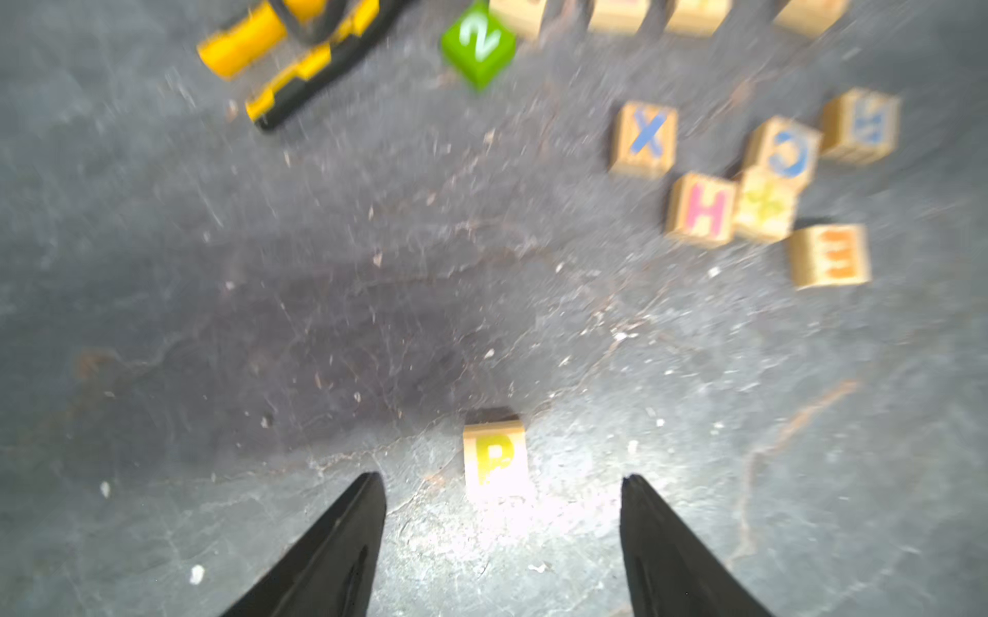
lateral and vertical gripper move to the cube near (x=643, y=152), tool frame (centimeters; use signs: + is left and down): -7.7, -7.1
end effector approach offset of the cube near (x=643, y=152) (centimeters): 13.3
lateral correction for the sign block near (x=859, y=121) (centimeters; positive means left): -20.4
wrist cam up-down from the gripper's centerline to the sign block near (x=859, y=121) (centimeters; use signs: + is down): -8.5
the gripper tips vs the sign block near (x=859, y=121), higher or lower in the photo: lower
